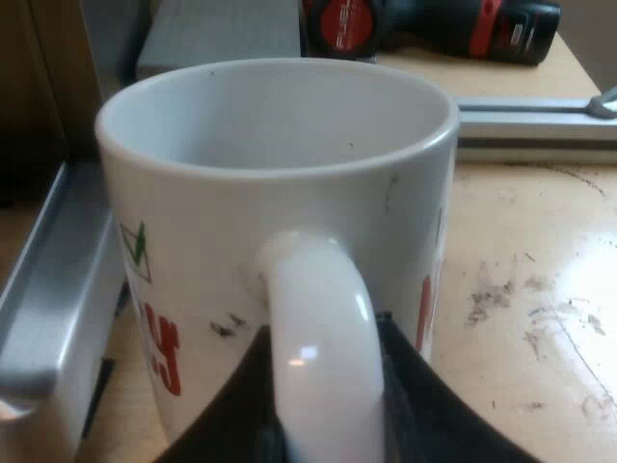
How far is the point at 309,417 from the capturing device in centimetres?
8.2

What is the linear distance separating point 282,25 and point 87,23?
11.7 cm

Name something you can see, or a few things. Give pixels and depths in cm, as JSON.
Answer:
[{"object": "metal rail", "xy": [535, 121], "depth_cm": 35.1}]

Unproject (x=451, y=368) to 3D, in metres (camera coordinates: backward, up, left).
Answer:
(-0.256, -0.055, -0.058)

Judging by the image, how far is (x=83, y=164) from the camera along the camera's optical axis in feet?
0.849

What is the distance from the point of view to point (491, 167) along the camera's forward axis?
367 mm

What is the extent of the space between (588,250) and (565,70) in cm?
21.0

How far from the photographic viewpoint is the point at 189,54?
11.33 inches

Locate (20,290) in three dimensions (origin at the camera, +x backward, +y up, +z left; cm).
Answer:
(-20.3, -1.7, 10.1)

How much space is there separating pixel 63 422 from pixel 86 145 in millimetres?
123

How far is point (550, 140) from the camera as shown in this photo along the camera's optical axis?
14.18 inches

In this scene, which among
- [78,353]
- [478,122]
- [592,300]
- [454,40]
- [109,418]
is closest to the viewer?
[78,353]

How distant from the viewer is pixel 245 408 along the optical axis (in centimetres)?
7.8

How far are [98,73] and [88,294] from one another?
9.3cm

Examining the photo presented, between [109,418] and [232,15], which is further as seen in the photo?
[232,15]

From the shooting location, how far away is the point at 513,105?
0.363 meters

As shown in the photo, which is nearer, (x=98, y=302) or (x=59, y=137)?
(x=98, y=302)

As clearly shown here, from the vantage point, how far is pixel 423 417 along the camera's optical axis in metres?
0.075
